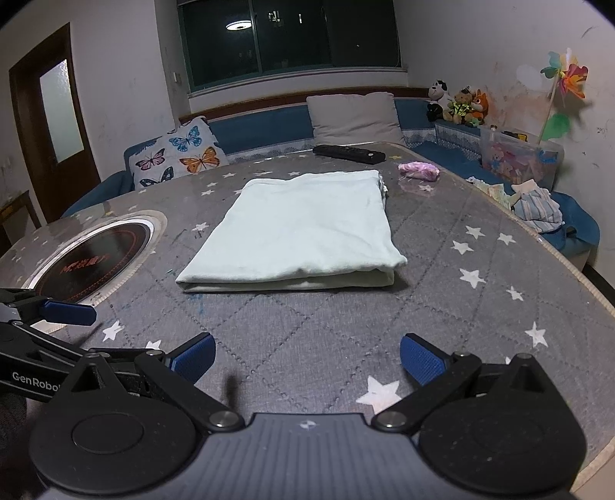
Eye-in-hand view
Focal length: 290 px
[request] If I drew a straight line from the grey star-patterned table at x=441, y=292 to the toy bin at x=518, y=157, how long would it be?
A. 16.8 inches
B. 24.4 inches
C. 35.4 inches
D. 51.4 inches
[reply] D. 51.4 inches
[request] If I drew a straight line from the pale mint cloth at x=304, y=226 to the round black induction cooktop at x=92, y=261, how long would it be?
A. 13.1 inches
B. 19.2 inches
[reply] A. 13.1 inches
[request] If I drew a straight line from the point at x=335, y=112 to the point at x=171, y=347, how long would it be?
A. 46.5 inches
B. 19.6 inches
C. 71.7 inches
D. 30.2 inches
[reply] C. 71.7 inches
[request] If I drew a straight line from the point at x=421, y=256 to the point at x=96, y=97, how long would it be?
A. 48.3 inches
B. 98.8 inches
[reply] B. 98.8 inches
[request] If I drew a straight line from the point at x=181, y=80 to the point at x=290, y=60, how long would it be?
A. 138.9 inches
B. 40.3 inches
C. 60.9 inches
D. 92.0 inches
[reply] B. 40.3 inches
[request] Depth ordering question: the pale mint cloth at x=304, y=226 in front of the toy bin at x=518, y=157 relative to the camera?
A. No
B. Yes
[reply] B. Yes
